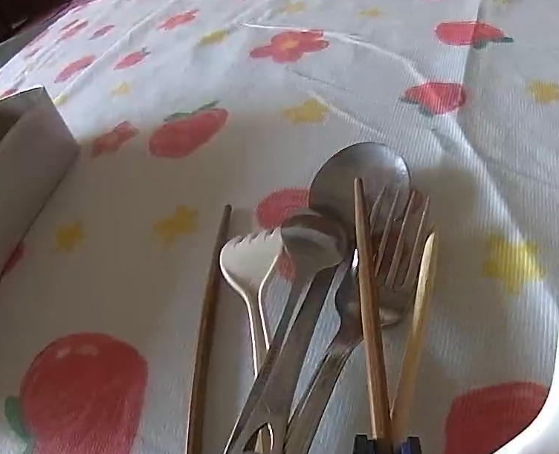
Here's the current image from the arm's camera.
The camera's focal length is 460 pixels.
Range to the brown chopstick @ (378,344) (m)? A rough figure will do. around 0.13 m
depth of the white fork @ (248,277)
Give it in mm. around 156 mm
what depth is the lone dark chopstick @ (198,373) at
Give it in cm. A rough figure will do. around 16 cm
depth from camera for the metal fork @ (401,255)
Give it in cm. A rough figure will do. around 16 cm
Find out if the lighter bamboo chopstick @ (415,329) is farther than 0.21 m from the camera no
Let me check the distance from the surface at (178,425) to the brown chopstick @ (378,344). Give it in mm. around 75 mm
